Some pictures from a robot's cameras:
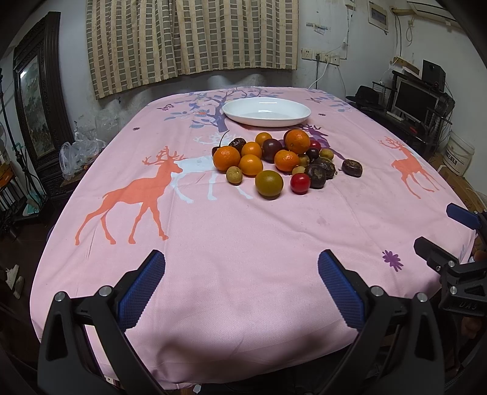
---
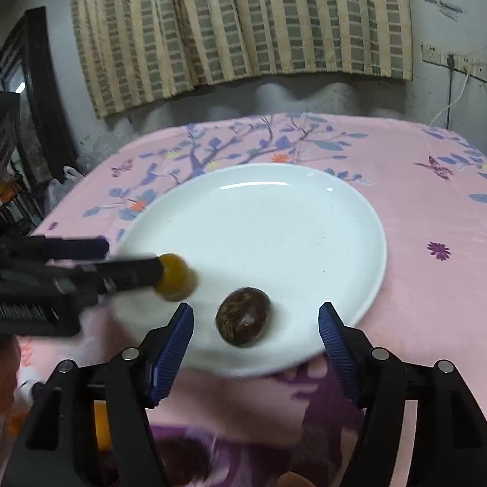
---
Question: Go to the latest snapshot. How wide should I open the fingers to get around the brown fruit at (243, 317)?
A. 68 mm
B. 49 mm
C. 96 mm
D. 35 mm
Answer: D

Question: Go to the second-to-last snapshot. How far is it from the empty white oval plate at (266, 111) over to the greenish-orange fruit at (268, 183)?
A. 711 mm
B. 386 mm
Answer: B

